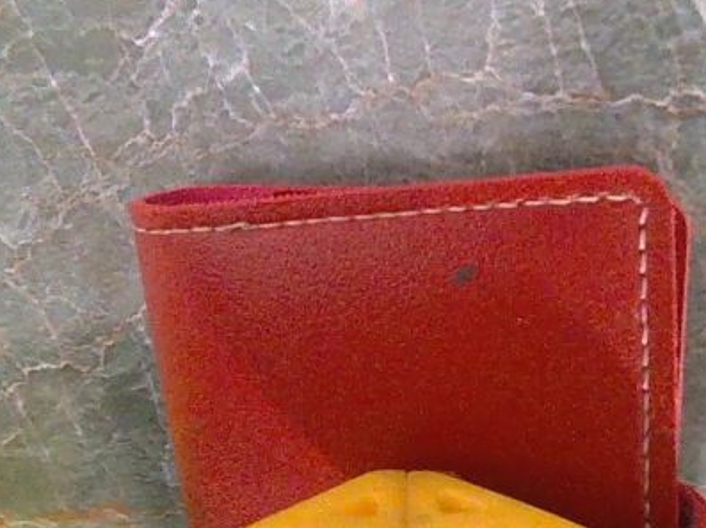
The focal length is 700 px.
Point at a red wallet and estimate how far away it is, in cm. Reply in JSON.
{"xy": [479, 331], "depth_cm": 8.7}
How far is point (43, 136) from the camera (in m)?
0.118
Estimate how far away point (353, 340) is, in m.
0.090
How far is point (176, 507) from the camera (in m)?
0.130
